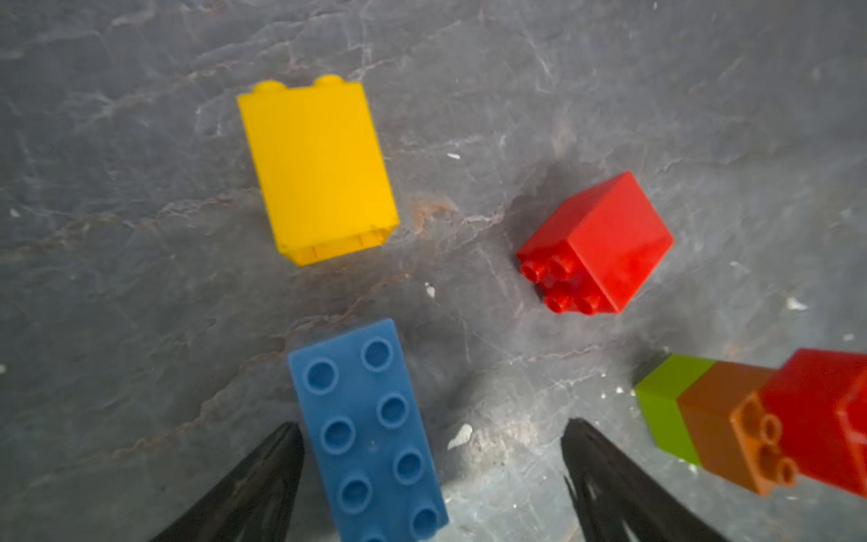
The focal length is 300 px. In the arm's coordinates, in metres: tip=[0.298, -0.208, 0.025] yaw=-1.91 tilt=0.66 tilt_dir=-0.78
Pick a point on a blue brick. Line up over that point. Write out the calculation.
Blue brick: pixel (370, 431)
Where the gripper would land: (431, 444)
Gap right in the image ~ -0.020 m
Gap up in the image ~ 0.009 m
Image right, in the arm's axes = (cos(yaw), sin(yaw)) = (cos(-1.91), sin(-1.91)) = (-0.333, -0.943)
Image up, in the arm's axes = (-sin(yaw), cos(yaw)) = (0.943, -0.333)
Move = gap right * image right + gap up * image up = -0.020 * (-0.333, -0.943) + 0.009 * (0.943, -0.333) = (0.015, 0.016) m
Target = tip + move = (0.298, -0.208) + (0.015, 0.016) = (0.313, -0.192) m
Length of the move = sqrt(0.015**2 + 0.016**2) = 0.022 m
Already lined up (within 0.02 m)? 0.022 >= 0.02, so no
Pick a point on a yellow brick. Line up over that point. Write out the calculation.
Yellow brick: pixel (319, 169)
Where the gripper would land: (431, 444)
Gap right in the image ~ -0.036 m
Gap up in the image ~ 0.074 m
Image right, in the arm's axes = (cos(yaw), sin(yaw)) = (cos(-1.91), sin(-1.91)) = (-0.333, -0.943)
Image up, in the arm's axes = (-sin(yaw), cos(yaw)) = (0.943, -0.333)
Move = gap right * image right + gap up * image up = -0.036 * (-0.333, -0.943) + 0.074 * (0.943, -0.333) = (0.082, 0.009) m
Target = tip + move = (0.298, -0.208) + (0.082, 0.009) = (0.380, -0.199) m
Length of the move = sqrt(0.082**2 + 0.009**2) = 0.082 m
Already lined up (within 0.02 m)? 0.082 >= 0.02, so no
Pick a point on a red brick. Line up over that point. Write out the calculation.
Red brick: pixel (600, 244)
Where the gripper would land: (431, 444)
Gap right in the image ~ 0.056 m
Gap up in the image ~ 0.060 m
Image right, in the arm's axes = (cos(yaw), sin(yaw)) = (cos(-1.91), sin(-1.91)) = (-0.333, -0.943)
Image up, in the arm's axes = (-sin(yaw), cos(yaw)) = (0.943, -0.333)
Move = gap right * image right + gap up * image up = 0.056 * (-0.333, -0.943) + 0.060 * (0.943, -0.333) = (0.038, -0.073) m
Target = tip + move = (0.298, -0.208) + (0.038, -0.073) = (0.336, -0.281) m
Length of the move = sqrt(0.038**2 + (-0.073)**2) = 0.082 m
Already lined up (within 0.02 m)? 0.082 >= 0.02, so no
